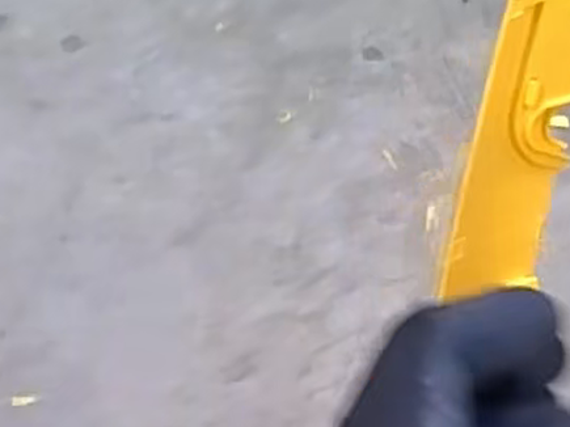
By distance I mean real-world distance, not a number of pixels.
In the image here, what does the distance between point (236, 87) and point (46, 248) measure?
22.4 cm

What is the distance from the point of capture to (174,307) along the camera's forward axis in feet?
2.714

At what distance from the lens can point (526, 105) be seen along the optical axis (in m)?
0.438

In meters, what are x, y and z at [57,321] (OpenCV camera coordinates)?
(-0.189, 0.089, 0.838)

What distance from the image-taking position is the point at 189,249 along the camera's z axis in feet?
2.778

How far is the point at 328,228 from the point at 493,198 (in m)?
0.387

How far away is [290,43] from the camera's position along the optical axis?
3.015ft

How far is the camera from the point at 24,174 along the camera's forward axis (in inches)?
35.56

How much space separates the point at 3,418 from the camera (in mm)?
811

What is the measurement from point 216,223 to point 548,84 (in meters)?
0.459

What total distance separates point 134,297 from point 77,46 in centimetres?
28.1

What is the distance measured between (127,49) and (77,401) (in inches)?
13.58

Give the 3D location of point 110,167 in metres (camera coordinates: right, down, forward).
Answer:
(-0.158, -0.044, 0.896)

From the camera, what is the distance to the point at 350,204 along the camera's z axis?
0.842m

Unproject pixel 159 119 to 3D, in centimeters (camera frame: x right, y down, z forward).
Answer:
(-11.7, -8.9, 91.1)

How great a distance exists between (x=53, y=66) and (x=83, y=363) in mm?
309

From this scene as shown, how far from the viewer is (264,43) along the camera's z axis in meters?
0.925
